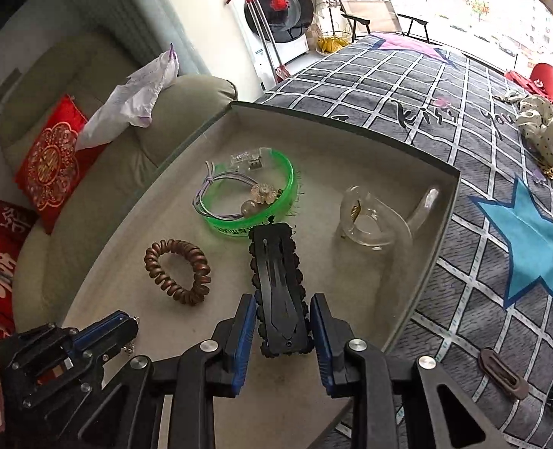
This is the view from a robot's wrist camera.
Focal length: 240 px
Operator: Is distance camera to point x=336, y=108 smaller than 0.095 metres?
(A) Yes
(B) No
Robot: (B)
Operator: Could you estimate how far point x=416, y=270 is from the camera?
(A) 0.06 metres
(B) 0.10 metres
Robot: (B)
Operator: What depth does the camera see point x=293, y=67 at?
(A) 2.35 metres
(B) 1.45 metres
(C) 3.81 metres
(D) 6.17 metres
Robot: (B)
